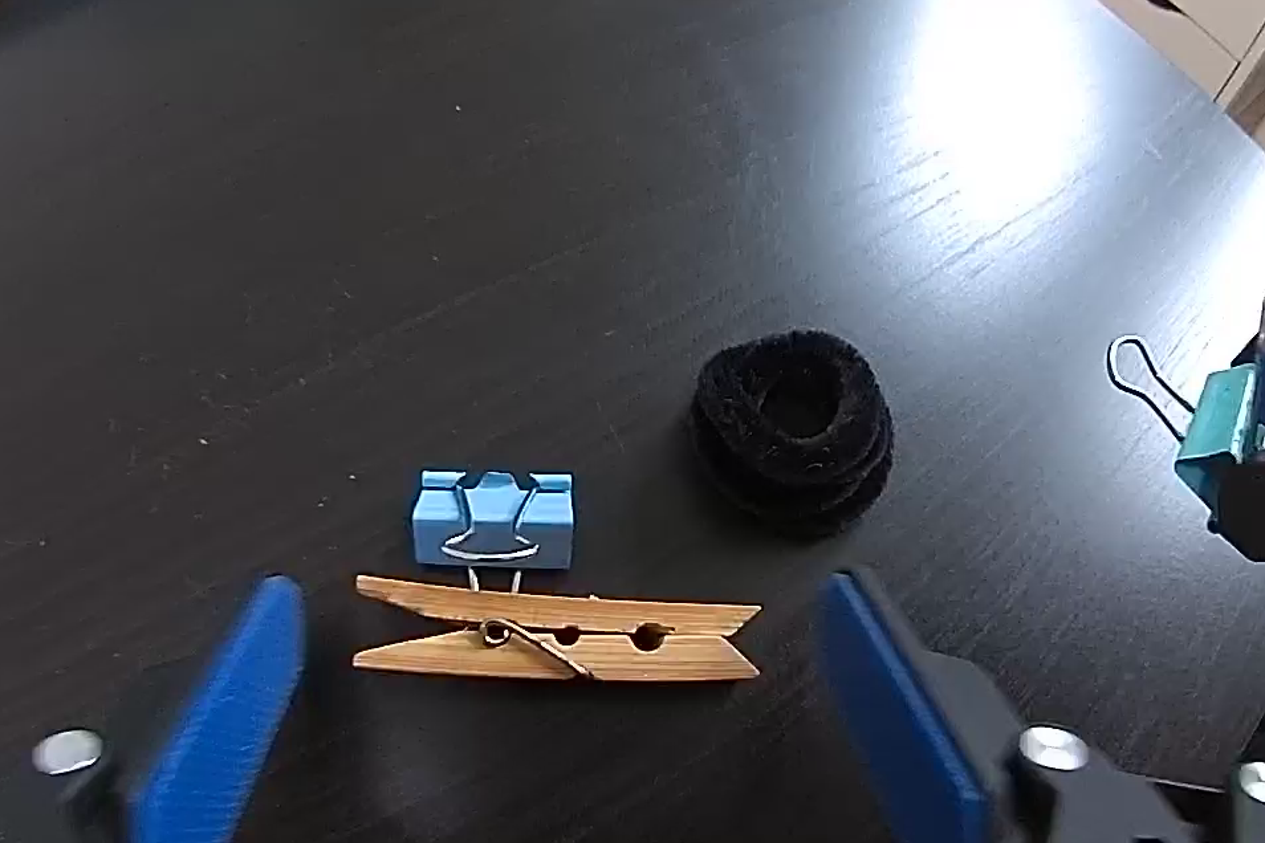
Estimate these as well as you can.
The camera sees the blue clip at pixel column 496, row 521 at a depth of 0.13 m.
